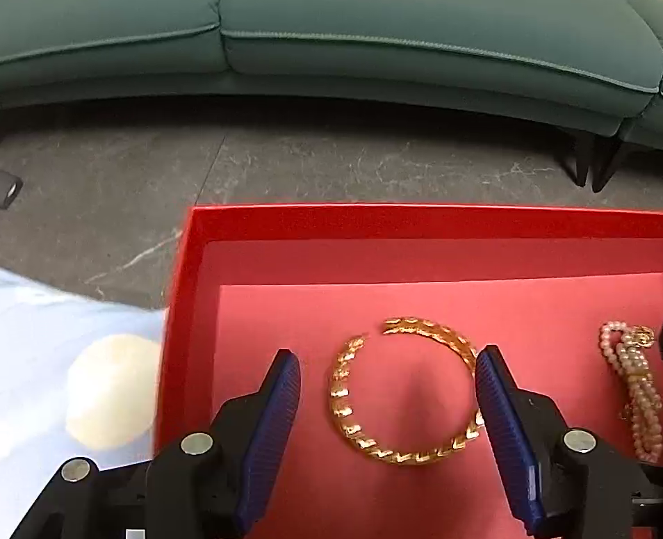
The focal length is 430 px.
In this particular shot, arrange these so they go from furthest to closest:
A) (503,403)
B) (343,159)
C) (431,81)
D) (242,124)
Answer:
(242,124)
(343,159)
(431,81)
(503,403)

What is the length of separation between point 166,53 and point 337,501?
0.627m

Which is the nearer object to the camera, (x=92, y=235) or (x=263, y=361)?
(x=263, y=361)

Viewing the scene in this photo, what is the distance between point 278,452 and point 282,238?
0.087 meters

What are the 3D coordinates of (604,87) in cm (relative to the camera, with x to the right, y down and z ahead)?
(40.4, -27.5, 51.2)

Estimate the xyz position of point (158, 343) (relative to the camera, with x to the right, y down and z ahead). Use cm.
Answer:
(-7.2, 3.1, 16.6)

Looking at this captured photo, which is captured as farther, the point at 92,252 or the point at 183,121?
the point at 183,121

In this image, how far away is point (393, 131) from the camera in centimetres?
84.9

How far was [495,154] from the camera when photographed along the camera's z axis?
2.686ft

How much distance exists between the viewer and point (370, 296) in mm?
181

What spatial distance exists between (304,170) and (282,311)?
64.2cm

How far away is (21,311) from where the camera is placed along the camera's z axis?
0.562ft

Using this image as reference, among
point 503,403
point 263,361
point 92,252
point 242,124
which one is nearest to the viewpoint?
point 503,403

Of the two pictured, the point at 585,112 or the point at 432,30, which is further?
the point at 585,112

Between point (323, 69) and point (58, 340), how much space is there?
0.516 metres

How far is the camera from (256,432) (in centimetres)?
8.6

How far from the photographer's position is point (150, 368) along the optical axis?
16.0 centimetres

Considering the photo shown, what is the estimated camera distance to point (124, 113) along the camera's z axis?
35.50 inches

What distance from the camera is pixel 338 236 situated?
164 millimetres

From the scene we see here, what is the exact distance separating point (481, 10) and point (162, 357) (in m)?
0.581

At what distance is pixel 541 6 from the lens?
1.590 feet

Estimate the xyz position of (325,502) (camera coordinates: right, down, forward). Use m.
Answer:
(-0.004, 0.079, 0.132)

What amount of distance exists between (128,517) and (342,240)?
122mm
